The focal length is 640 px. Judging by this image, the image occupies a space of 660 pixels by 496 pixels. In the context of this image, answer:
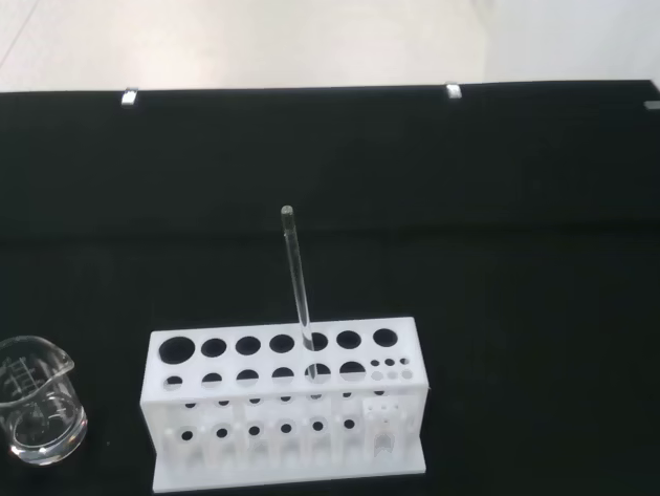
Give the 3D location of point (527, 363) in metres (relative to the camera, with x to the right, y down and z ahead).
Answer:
(0.196, 0.115, 0.637)

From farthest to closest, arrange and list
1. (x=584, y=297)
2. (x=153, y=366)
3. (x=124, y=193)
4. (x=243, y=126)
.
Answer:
(x=243, y=126)
(x=124, y=193)
(x=584, y=297)
(x=153, y=366)

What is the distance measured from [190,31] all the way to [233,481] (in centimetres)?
238.0

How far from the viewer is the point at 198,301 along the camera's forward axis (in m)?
0.689

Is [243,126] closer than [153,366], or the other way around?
[153,366]

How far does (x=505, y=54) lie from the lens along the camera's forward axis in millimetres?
1712

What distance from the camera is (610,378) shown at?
2.051 feet

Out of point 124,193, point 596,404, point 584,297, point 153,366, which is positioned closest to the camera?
point 153,366

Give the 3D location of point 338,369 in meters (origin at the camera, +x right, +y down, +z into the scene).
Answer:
(0.007, 0.100, 0.522)

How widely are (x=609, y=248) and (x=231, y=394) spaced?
492mm

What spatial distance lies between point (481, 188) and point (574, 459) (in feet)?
1.244

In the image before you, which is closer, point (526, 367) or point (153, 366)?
point (153, 366)

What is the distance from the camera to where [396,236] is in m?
0.767

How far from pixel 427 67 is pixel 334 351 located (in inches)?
82.63

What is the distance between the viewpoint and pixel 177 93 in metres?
0.994

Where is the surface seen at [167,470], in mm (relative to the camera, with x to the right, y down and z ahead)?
(-137, 188, 545)

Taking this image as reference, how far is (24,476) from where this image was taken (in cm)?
54.7

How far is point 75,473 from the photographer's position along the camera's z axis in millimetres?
550

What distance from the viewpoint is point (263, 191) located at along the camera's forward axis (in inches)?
32.51

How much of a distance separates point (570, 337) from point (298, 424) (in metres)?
0.297

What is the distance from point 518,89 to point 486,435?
2.046 ft

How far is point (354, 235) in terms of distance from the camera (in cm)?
76.8

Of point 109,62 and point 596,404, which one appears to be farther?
point 109,62
